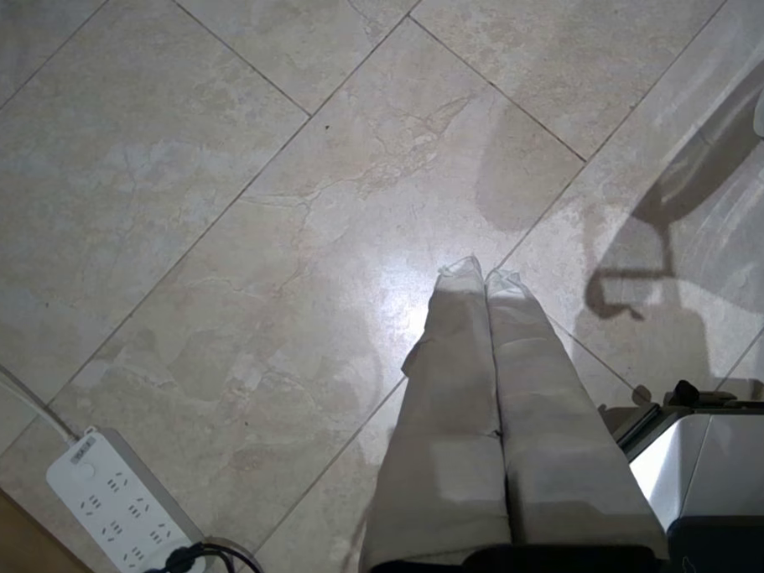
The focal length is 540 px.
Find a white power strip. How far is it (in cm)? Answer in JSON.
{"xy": [117, 504], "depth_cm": 69.9}
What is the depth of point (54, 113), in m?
0.754
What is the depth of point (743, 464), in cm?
48.2
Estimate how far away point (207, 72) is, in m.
0.764
